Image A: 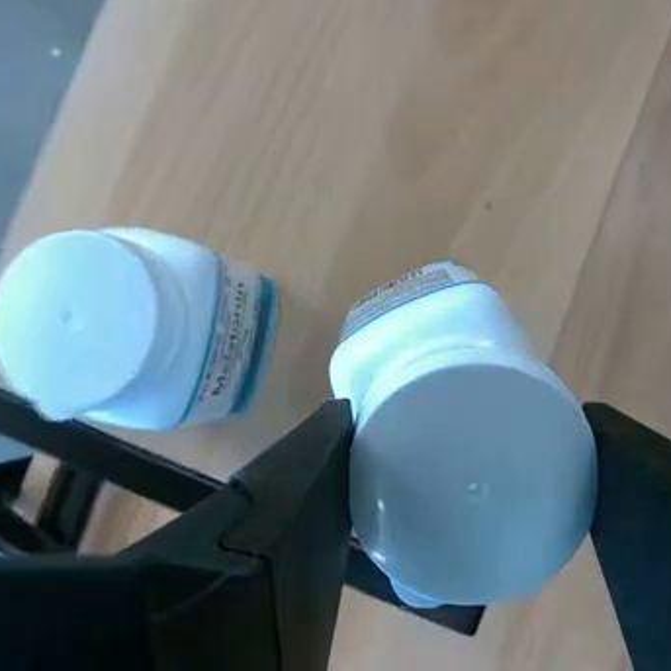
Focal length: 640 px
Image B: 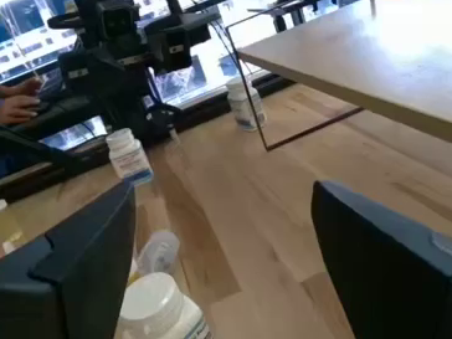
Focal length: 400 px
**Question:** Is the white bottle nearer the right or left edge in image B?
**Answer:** left

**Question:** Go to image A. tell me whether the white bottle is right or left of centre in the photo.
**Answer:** right

